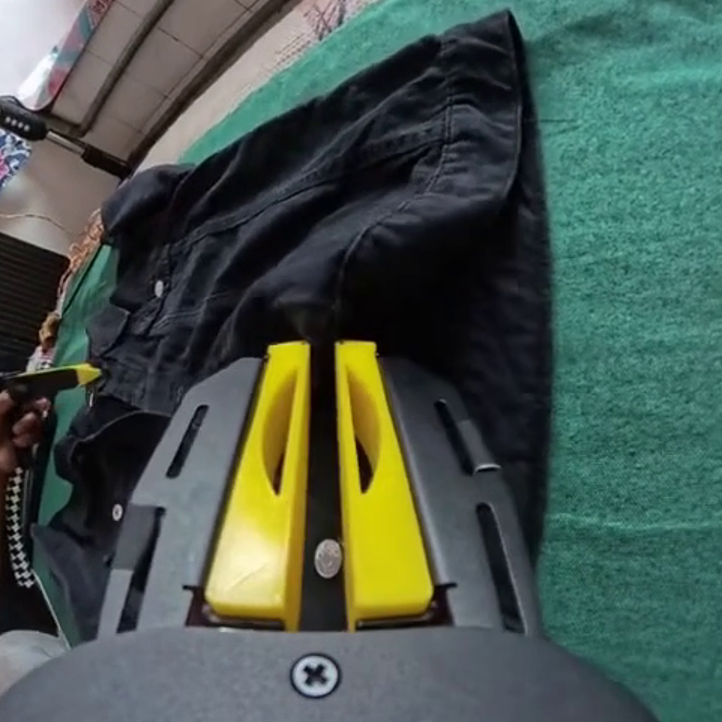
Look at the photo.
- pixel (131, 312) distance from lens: 18 inches
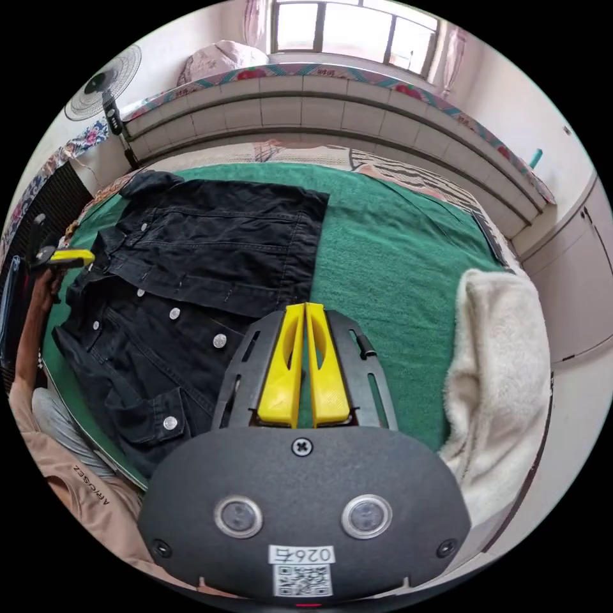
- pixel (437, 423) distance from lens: 7 inches
